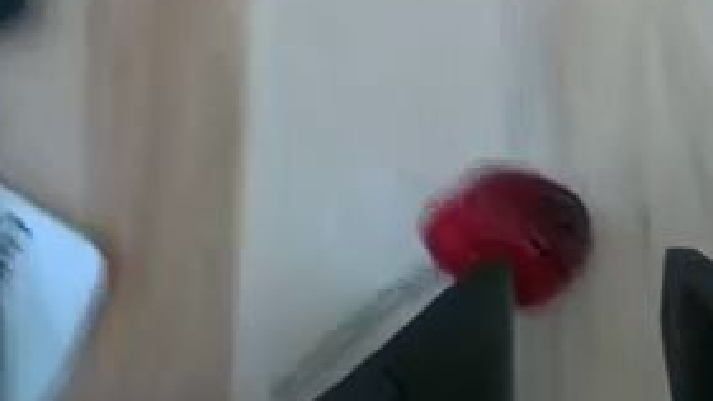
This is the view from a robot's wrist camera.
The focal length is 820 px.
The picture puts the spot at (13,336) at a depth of 5.8 in.
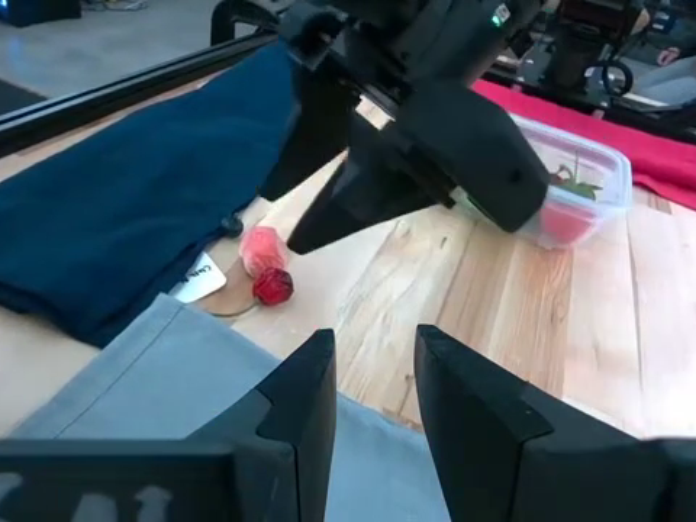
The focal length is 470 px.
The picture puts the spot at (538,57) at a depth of 25.6 in.
